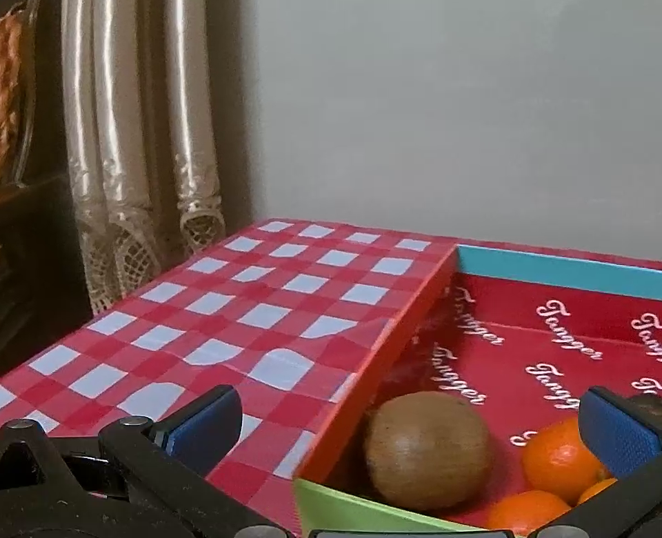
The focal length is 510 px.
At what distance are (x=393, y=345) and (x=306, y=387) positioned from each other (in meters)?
0.08

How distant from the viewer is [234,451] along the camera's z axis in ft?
0.83

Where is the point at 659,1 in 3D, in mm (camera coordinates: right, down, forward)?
(324, -279, 397)

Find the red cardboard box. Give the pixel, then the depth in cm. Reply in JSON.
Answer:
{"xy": [572, 274], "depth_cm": 32.2}

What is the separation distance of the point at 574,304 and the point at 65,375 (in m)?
0.36

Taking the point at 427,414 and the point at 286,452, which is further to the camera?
the point at 286,452

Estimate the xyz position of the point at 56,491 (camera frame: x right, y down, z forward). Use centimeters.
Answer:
(-4.5, 3.5, 6.9)

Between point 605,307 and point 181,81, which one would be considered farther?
point 181,81

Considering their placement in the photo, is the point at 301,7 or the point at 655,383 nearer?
the point at 655,383

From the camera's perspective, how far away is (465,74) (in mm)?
523

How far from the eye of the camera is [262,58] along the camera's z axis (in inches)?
24.66

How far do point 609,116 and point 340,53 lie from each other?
31.7 centimetres

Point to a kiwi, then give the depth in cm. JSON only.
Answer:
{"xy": [428, 447], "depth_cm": 19.3}

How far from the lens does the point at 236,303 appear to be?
0.42 m

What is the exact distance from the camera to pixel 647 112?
1.459ft

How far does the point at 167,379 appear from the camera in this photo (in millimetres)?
317

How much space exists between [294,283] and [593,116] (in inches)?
13.77

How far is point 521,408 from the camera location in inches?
10.51

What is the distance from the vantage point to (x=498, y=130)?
0.53 metres
